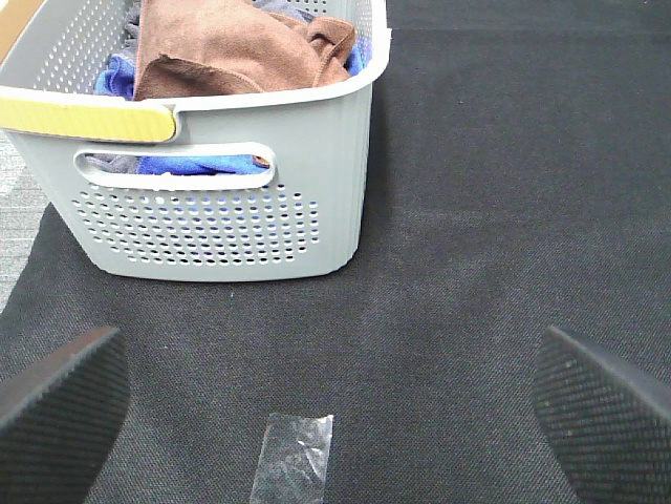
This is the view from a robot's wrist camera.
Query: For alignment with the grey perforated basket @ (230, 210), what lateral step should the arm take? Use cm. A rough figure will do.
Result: left: 7 cm
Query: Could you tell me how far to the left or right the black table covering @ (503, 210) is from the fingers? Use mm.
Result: right: 163 mm
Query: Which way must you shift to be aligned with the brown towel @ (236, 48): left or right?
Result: left
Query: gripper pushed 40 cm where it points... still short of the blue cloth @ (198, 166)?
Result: no
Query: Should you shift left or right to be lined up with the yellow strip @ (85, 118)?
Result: left
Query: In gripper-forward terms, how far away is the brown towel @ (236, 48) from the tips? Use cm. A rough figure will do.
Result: ~41 cm
